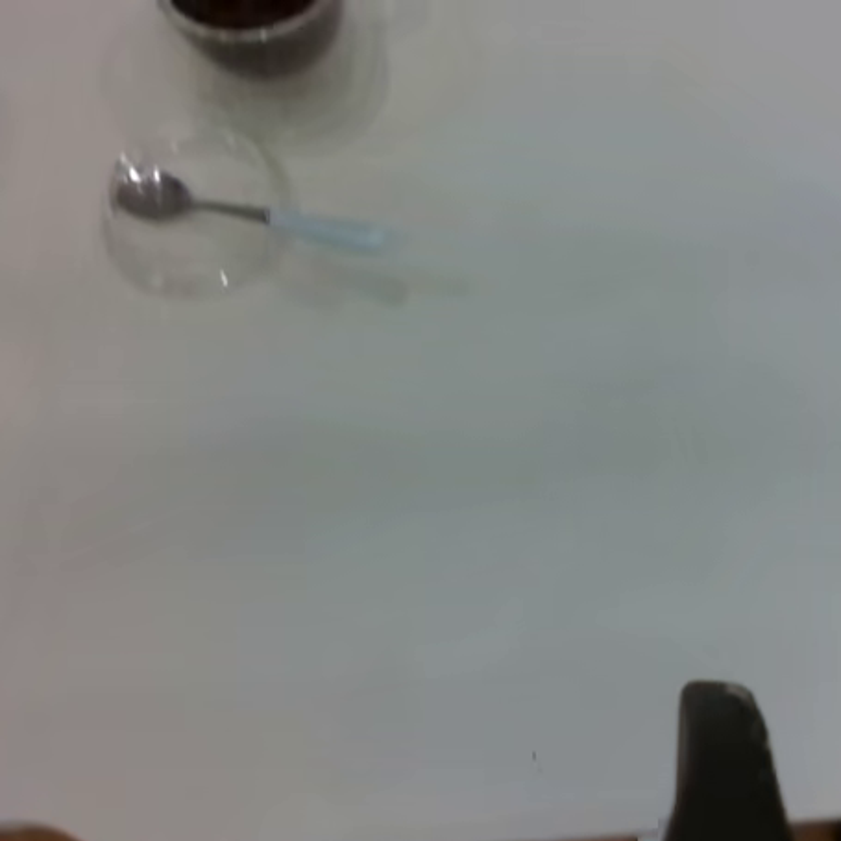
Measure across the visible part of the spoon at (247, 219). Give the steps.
Physical span ~ 13.0 cm
Endpoints: (111, 183), (372, 252)
Apparent span = sqrt((372 - 111)**2 + (252 - 183)**2) = 270 px
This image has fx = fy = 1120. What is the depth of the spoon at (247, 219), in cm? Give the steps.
Distance = focal length * physical span / apparent span = 1120 * 13.0 / 270 = 53.9 cm
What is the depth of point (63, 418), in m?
0.495
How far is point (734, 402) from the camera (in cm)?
49.9
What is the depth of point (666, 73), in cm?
56.6
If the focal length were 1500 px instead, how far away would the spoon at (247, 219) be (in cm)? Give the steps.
Distance = focal length * physical span / apparent span = 1500 * 13.0 / 270 = 72.2 cm
